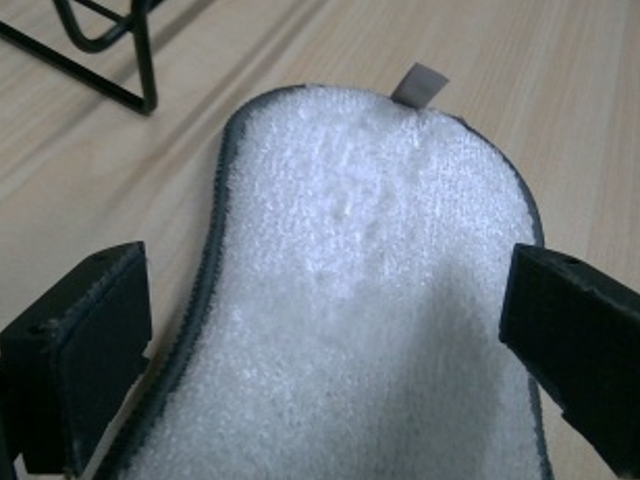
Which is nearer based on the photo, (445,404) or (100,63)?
(445,404)

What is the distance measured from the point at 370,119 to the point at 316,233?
0.049 meters

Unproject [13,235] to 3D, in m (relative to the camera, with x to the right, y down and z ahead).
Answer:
(-0.080, -0.001, 0.111)

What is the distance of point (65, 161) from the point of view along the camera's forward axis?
125 mm

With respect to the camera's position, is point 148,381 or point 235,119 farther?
point 235,119

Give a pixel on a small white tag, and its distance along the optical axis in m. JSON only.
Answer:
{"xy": [420, 86], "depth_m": 0.156}

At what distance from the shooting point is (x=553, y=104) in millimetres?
187

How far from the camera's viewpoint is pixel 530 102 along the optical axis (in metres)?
0.184

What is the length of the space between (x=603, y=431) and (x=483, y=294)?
0.058 meters

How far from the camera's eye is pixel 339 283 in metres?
0.120

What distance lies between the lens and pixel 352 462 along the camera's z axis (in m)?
0.101

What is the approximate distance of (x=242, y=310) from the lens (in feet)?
0.361

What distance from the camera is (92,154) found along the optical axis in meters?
0.128

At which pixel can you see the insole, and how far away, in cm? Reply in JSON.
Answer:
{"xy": [366, 279], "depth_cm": 12.2}

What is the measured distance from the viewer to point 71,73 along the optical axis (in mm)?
138

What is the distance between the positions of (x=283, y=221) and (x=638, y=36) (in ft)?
0.697

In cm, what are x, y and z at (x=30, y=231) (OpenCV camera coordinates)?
(-7.6, -0.2, 11.3)

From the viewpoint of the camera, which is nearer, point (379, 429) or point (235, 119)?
point (379, 429)

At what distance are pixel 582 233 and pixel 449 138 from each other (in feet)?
0.182
